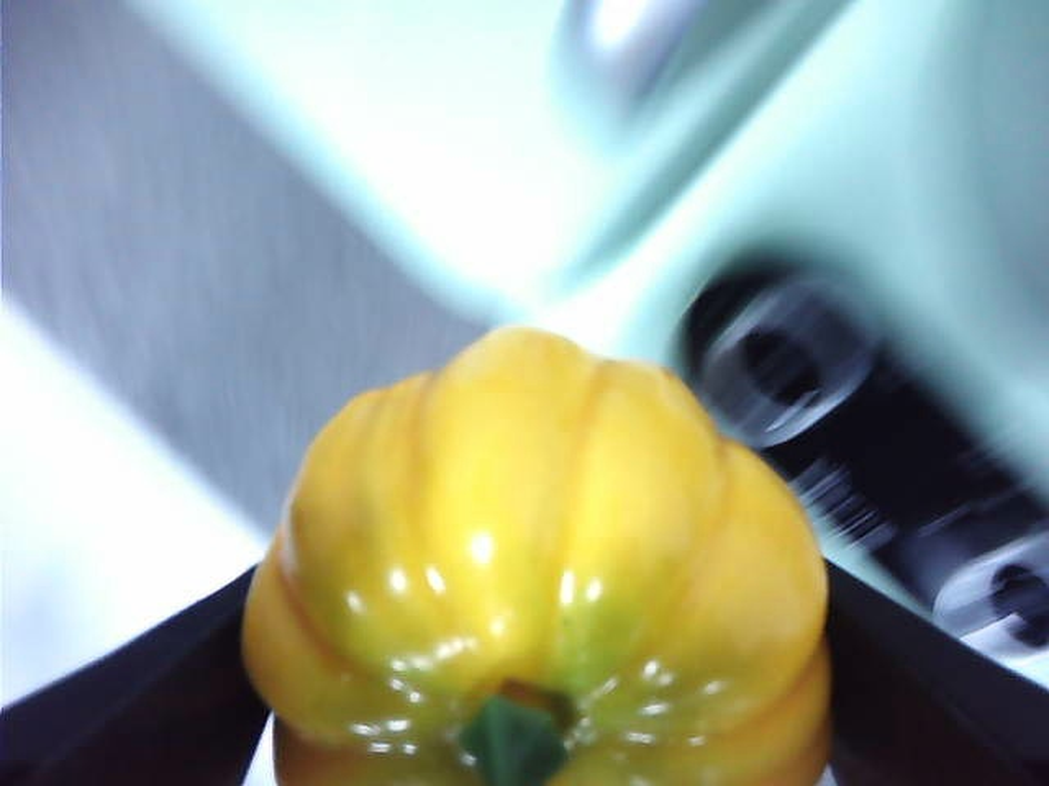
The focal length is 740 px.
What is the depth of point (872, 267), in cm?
19.3
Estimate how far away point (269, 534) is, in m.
0.302
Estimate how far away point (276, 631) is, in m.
0.085
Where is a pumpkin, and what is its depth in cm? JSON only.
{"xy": [541, 575], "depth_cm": 7.6}
